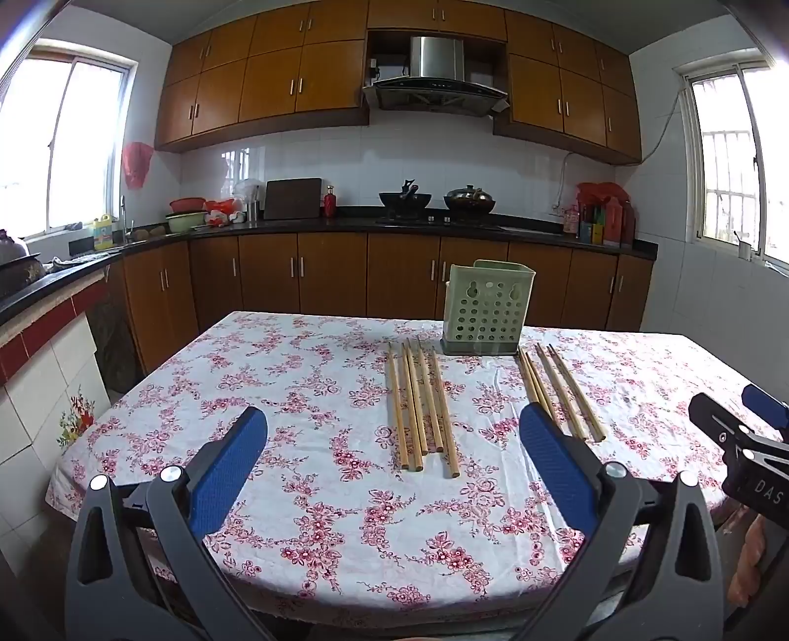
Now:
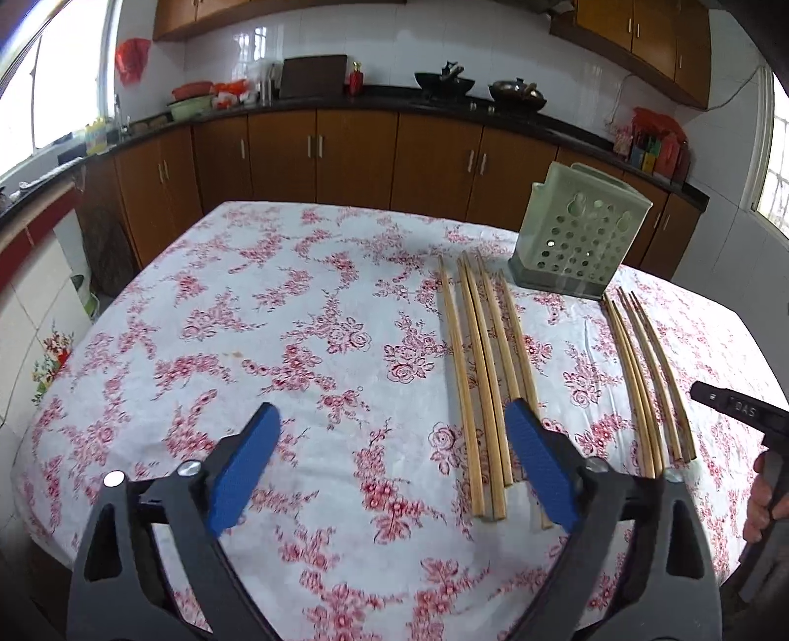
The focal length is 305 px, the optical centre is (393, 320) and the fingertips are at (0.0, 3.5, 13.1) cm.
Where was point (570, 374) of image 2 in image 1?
[478, 399]
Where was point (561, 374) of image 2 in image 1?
[470, 399]
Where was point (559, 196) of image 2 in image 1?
[460, 286]
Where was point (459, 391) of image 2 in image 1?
[394, 411]
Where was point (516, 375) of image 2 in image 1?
[434, 402]
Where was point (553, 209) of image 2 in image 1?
[457, 296]
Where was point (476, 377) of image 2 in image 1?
[406, 404]
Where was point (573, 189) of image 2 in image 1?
[468, 279]
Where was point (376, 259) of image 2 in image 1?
[345, 347]
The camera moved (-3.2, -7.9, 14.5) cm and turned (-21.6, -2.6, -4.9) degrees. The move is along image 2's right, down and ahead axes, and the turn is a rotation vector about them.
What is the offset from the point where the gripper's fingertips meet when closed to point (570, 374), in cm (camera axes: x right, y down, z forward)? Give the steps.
Match in image 1: (478, 399)
Lens distortion: significant, but it mostly cancels in the depth
With the camera's turn undone = (478, 399) rotated by (21.6, 2.6, 4.9) degrees = (488, 290)
Parallax in y = 290 - 374 = -84 px
Pixels from centre = 290 - 320 = -30 px
Depth = (focal length * move down - pixels from centre * move ahead) / parallax = (305 * (-7.9) - (-30) * 14.5) / (-84) = (-2409.5 - (-435)) / (-84) = -1974.5 / (-84) = 23.5 cm
Right of the camera ≈ 15.6 cm
Down from the camera ≈ 4.9 cm
Offset = (right, down, depth) - fingertips = (15.6, 4.9, 23.5) - (0.0, 3.5, 13.1) = (15.6, 1.4, 10.4) cm
Would the fingertips close on that exact spot? no
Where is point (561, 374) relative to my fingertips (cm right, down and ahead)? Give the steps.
Match in image 1: (470, 399)
Lens distortion: significant, but it mostly cancels in the depth
With the camera's turn undone = (470, 399) rotated by (21.6, 2.6, 4.9) degrees = (481, 289)
Parallax in y = 289 - 374 = -85 px
Pixels from centre = 289 - 320 = -31 px
Depth = (focal length * move down - pixels from centre * move ahead) / parallax = (305 * (-7.9) - (-31) * 14.5) / (-85) = (-2409.5 - (-449.5)) / (-85) = -1960 / (-85) = 23.1 cm
Right of the camera ≈ 14.4 cm
Down from the camera ≈ 4.7 cm
Offset = (right, down, depth) - fingertips = (14.4, 4.7, 23.1) - (0.0, 3.5, 13.1) = (14.4, 1.2, 10.0) cm
Would the fingertips close on that exact spot? no
